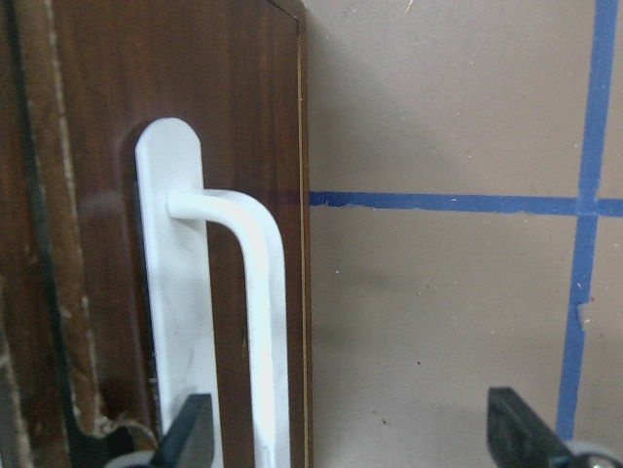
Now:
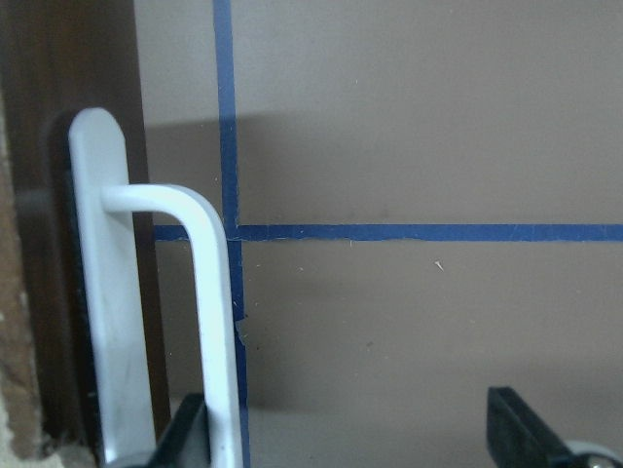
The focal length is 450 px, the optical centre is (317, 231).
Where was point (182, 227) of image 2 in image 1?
[523, 198]
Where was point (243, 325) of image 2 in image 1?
[588, 309]
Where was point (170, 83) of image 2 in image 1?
[531, 34]
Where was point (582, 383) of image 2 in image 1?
out of view
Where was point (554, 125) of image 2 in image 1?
out of view
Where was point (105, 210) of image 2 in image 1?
moved
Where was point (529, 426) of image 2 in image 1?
on the gripper
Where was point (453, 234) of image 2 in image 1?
out of view
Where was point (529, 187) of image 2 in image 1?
out of view
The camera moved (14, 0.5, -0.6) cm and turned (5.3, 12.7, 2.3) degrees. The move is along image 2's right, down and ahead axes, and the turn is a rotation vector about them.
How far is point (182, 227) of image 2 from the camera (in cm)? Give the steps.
In image 1: (523, 198)
Lens distortion: small
Corrected for the turn = (523, 198) rotated by (-5.3, -12.7, -2.3) degrees = (411, 235)
Shift in x = 411 − 182 = 229 px
Pixels from centre = 411 − 317 = 94 px
Depth = (focal length × move right − pixels from centre × move ahead) ÷ shift = (450 × 14 − 94 × (-0.6)) ÷ 229 = (6300 − (-56.4)) ÷ 229 = 6356.4 ÷ 229 = 27.8 cm
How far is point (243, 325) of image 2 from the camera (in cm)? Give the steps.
In image 1: (588, 309)
Lens distortion: small
Corrected for the turn = (588, 309) rotated by (-5.3, -12.7, -2.3) degrees = (473, 335)
Shift in x = 473 − 243 = 230 px
Pixels from centre = 473 − 317 = 156 px
Depth = (focal length × move right − pixels from centre × move ahead) ÷ shift = (450 × 14 − 156 × (-0.6)) ÷ 230 = (6300 − (-93.6)) ÷ 230 = 6393.6 ÷ 230 = 27.8 cm
